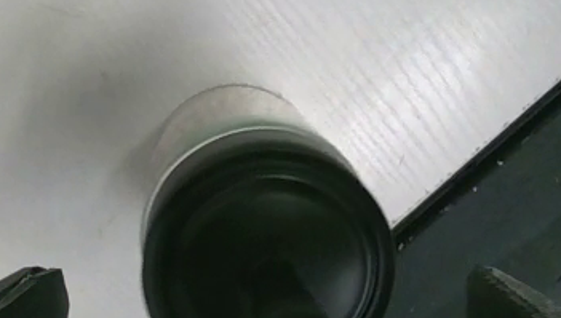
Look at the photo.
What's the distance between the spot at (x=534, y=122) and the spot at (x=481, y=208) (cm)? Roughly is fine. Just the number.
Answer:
4
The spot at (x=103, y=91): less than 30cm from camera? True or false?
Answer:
true
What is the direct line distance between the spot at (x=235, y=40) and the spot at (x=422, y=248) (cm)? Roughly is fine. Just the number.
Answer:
11
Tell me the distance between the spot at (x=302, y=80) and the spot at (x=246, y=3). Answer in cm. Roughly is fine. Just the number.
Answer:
4
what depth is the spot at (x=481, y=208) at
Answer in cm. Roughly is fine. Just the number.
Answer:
29
